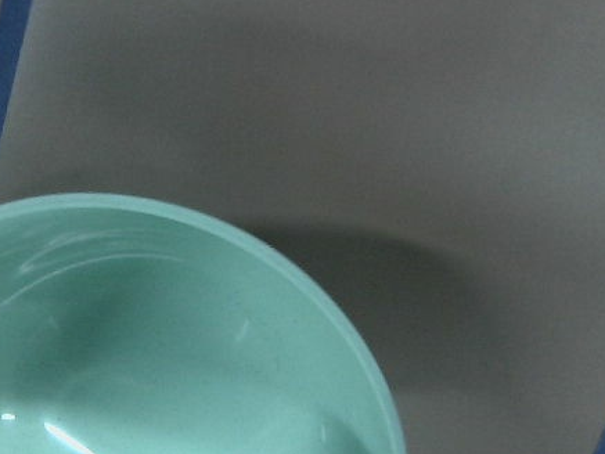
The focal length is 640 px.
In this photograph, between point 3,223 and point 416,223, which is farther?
point 416,223

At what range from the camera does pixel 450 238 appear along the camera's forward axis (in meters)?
0.207

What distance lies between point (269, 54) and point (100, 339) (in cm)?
10.7

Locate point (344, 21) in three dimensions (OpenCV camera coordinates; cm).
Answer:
(1.2, -6.2, 19.8)

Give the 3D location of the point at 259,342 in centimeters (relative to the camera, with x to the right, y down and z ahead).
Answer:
(-1.4, 3.7, 20.5)

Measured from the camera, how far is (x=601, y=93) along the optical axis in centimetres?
20.0

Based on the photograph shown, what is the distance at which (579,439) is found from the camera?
8.51 inches

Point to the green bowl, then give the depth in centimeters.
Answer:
(101, 402), 20.9 centimeters

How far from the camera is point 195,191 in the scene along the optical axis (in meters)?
0.207

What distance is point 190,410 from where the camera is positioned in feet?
0.688

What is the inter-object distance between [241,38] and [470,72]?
7.1 cm

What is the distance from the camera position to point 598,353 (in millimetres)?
212

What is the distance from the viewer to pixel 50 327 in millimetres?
201

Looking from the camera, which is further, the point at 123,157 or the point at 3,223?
the point at 123,157

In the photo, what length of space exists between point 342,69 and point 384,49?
0.014 metres

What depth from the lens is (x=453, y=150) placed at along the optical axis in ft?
0.667

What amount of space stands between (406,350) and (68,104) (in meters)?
0.136

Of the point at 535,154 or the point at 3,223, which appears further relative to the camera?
the point at 535,154
